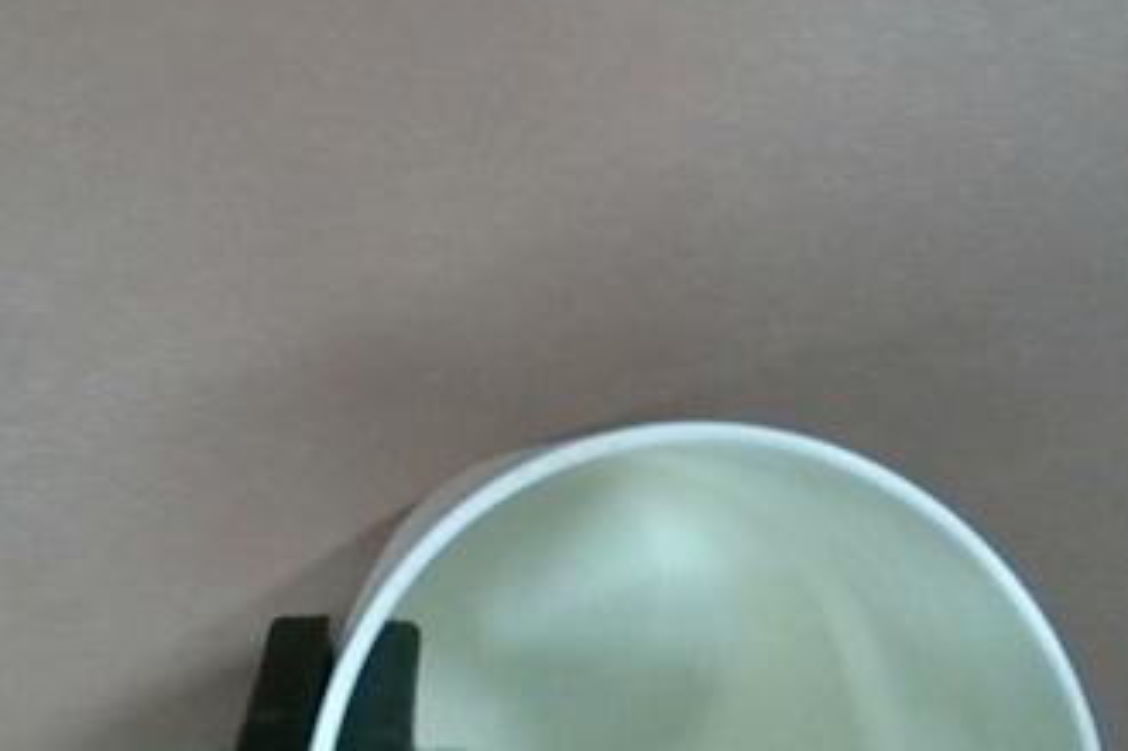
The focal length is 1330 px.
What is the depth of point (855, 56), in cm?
22.2
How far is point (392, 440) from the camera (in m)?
0.208
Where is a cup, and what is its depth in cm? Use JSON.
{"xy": [728, 622], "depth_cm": 19.3}
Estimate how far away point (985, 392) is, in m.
0.215
